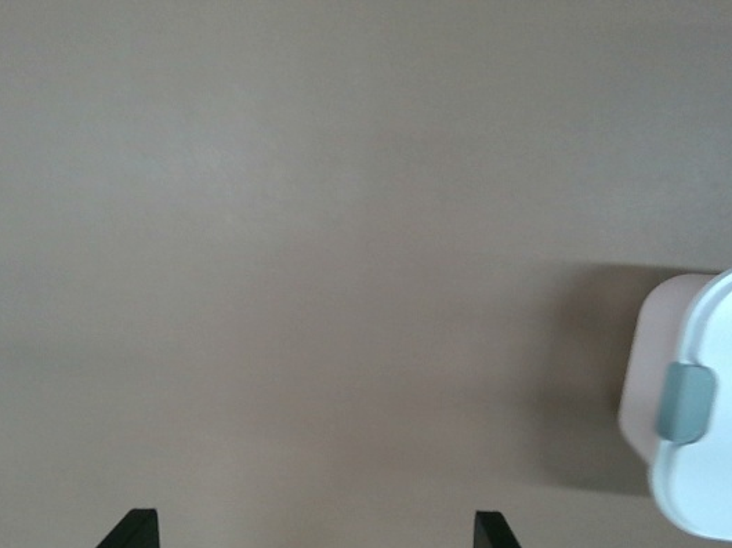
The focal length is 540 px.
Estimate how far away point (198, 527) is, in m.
0.64
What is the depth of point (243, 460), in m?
0.62
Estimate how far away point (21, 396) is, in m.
0.63
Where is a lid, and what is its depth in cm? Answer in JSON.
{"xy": [721, 458], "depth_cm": 43.5}
